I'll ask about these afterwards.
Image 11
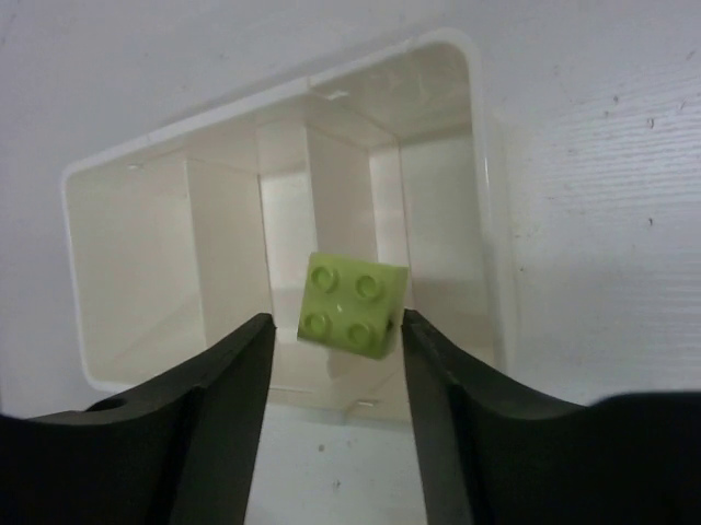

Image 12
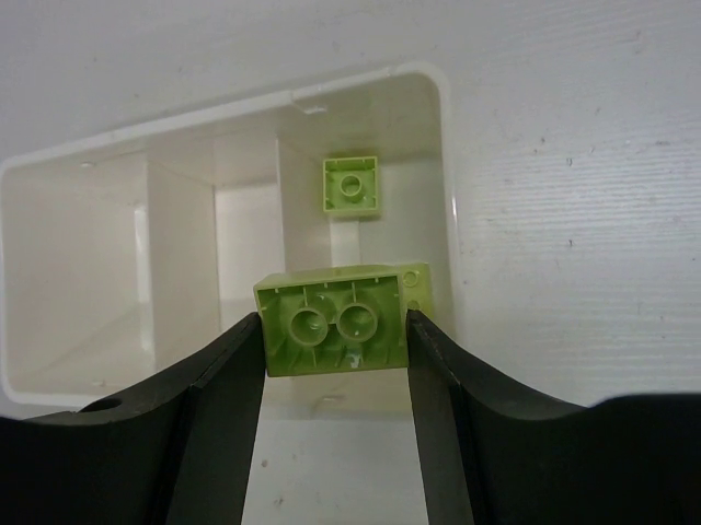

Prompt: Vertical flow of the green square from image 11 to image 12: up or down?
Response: up

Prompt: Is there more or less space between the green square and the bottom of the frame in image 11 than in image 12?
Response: less

